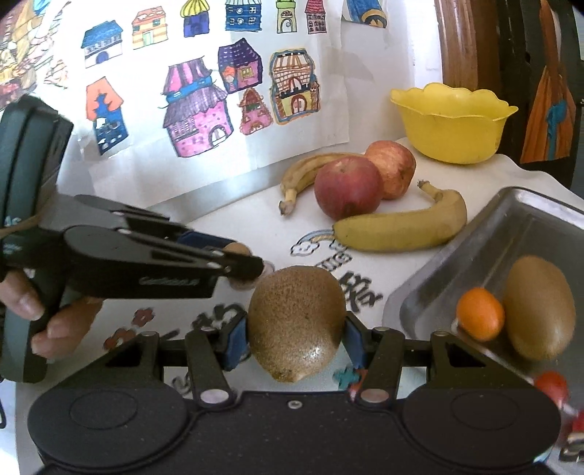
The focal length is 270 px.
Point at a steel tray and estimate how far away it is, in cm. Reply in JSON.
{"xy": [511, 227], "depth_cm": 22.0}
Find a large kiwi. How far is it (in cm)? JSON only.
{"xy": [296, 322], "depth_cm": 11.2}
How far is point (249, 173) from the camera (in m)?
0.335
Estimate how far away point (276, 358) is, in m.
0.110
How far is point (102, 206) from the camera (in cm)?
16.9
